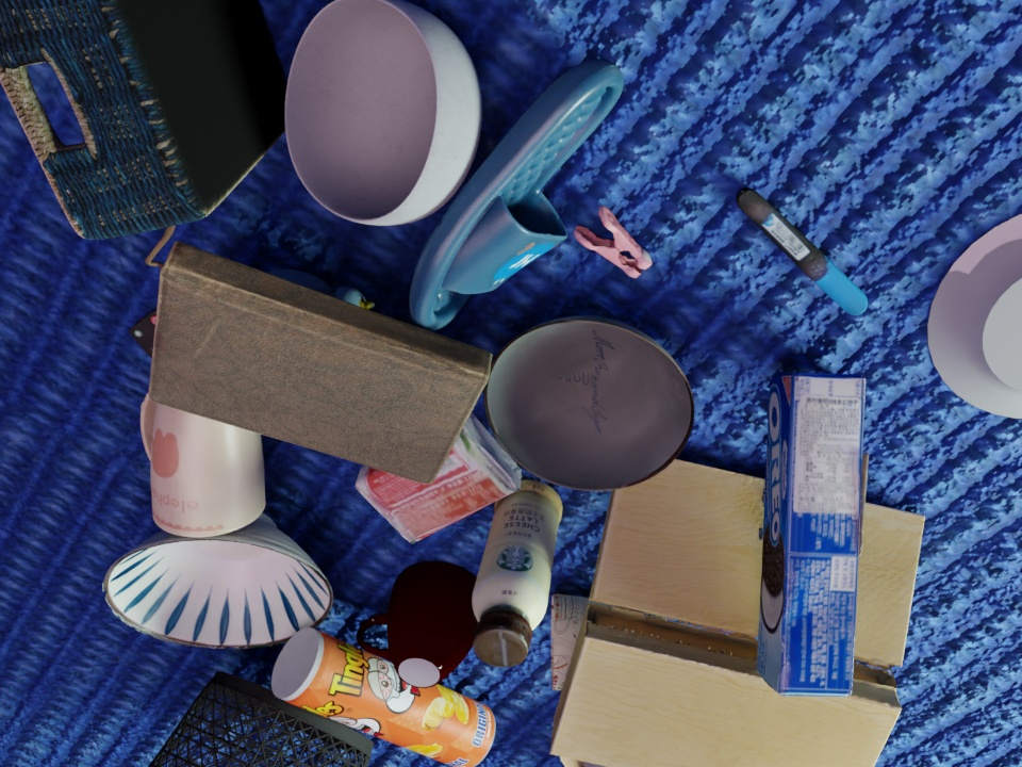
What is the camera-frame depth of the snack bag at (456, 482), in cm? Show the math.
Opposite edges: (378, 513), (504, 449)
Physical span across the line of sight ≈ 11.4 cm
Span in pixels = √((504 - 378)² + (513 - 449)²) = 141 px
Focal length ≈ 980 px
Depth = focal length · physical span / span in pixels = 980 · 11.4 / 141 = 79.2 cm
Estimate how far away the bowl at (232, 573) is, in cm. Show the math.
Opposite edges: (111, 609), (322, 571)
Physical span across the line of sight ≈ 18.0 cm
Span in pixels = √((322 - 111)² + (609 - 571)²) = 214 px
Depth = focal length · physical span / span in pixels = 980 · 18.0 / 214 = 82.4 cm
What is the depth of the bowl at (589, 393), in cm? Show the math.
Opposite edges: (485, 404), (693, 404)
Physical span across the line of sight ≈ 15.3 cm
Span in pixels = 693 - 485 = 208 px
Depth = focal length · physical span / span in pixels = 980 · 15.3 / 208 = 72.1 cm
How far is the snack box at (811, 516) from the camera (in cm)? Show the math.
Opposite edges: (819, 375), (805, 696)
Physical span across the line of sight ≈ 23.0 cm
Span in pixels = √((819 - 805)² + (696 - 375)²) = 321 px
Depth = focal length · physical span / span in pixels = 980 · 23.0 / 321 = 70.2 cm
